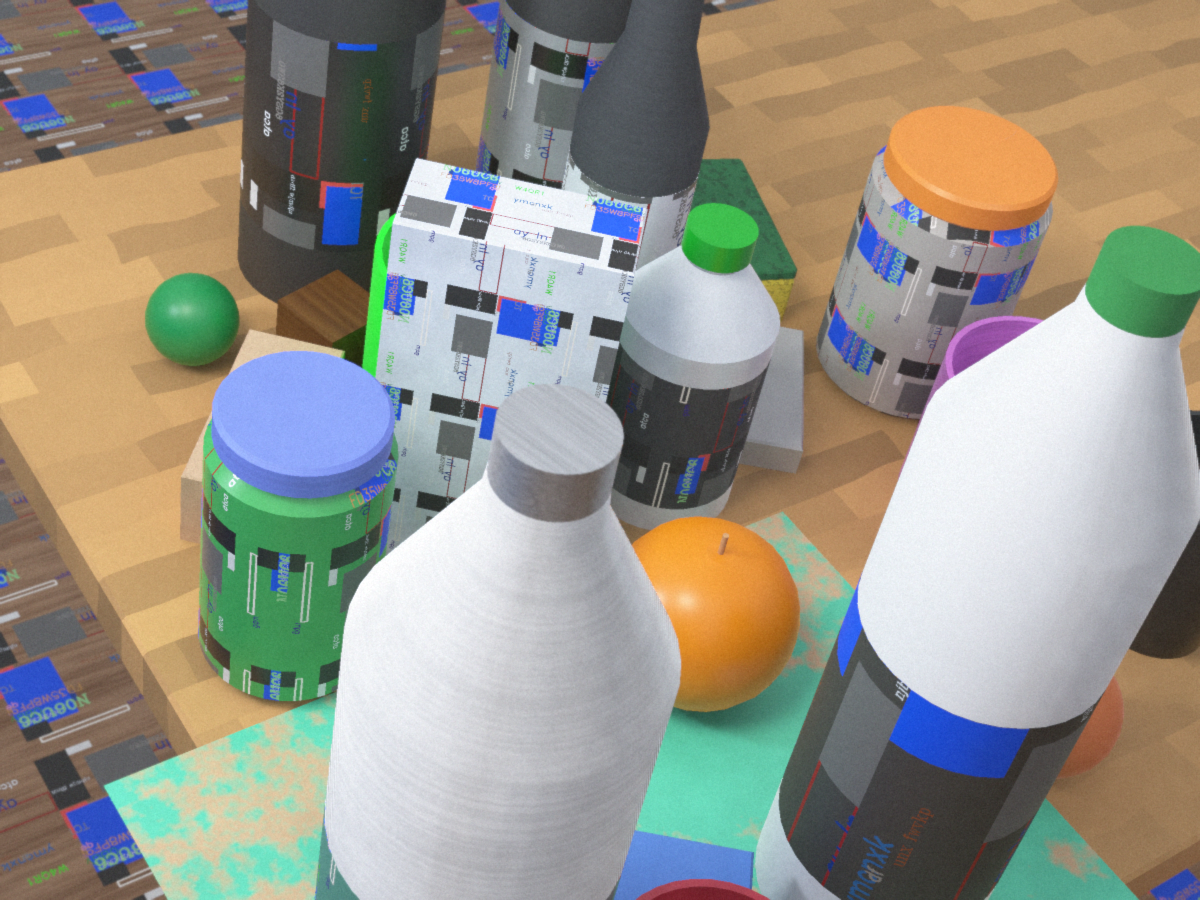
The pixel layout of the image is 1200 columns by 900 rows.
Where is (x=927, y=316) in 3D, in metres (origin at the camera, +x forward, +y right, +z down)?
(0.885, 0.153, -0.063)

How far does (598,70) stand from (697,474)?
0.183 meters

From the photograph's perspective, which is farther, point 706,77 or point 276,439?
point 706,77

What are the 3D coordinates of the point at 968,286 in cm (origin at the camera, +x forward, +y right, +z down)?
(87.2, 17.0, -7.5)

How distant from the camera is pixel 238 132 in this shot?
1015 millimetres

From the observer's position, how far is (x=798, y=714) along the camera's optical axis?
791 mm

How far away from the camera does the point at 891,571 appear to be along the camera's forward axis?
23.51 inches

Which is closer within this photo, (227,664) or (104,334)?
(227,664)

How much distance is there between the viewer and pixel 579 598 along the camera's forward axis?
0.449 meters

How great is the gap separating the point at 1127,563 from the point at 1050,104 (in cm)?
68.4

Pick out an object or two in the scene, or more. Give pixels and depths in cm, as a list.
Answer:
- jar (291, 518): 67.3 cm
- ball (192, 319): 85.1 cm

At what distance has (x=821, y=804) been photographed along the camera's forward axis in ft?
2.187

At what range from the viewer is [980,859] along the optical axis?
2.154 feet

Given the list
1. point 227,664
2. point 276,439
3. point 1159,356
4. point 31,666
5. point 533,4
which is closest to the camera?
point 1159,356

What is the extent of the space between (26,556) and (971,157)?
1.289 meters

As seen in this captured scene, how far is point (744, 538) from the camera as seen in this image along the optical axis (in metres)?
0.758

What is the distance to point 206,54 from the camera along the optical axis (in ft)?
8.420

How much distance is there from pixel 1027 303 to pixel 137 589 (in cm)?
50.6
